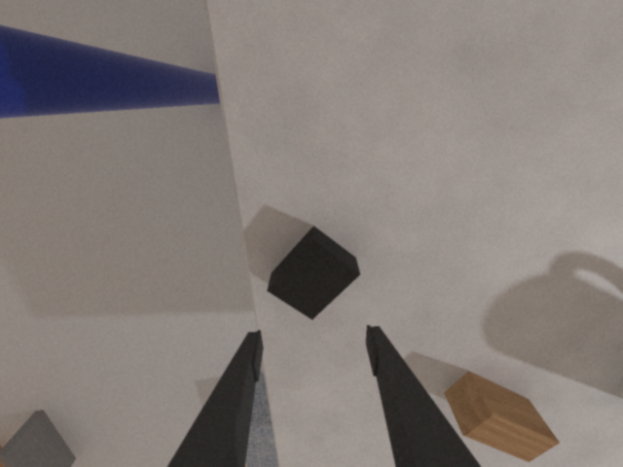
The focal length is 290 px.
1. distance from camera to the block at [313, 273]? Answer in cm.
15.7 centimeters
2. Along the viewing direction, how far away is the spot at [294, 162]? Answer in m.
0.150 meters
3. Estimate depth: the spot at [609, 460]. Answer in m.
0.261 meters
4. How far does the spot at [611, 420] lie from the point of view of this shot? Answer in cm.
23.7 centimeters
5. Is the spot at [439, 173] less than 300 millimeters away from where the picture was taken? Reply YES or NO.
YES
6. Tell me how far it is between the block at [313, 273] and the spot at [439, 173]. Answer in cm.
8.5 centimeters
